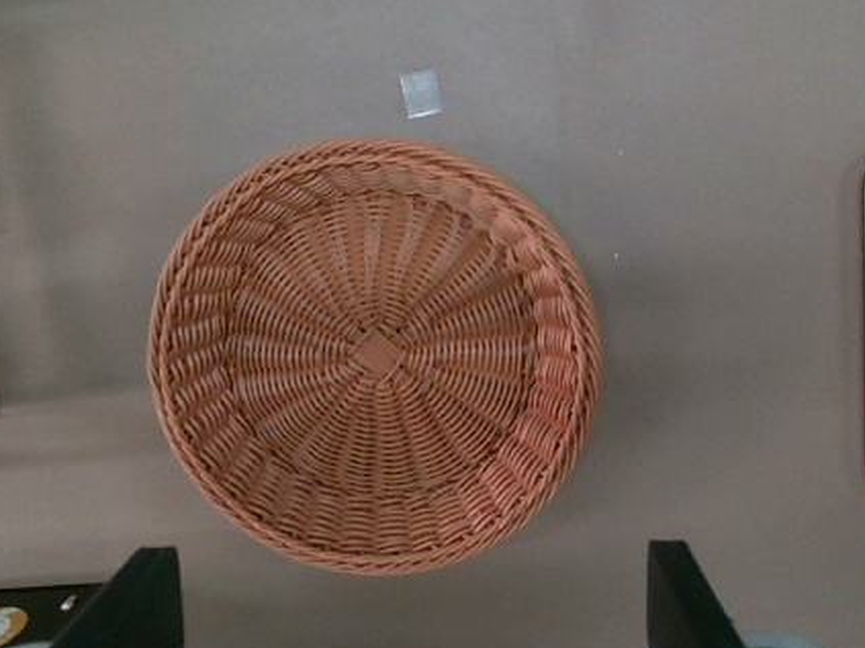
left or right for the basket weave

Left.

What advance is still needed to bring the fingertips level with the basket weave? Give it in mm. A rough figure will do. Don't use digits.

Three hundred ninety millimetres.

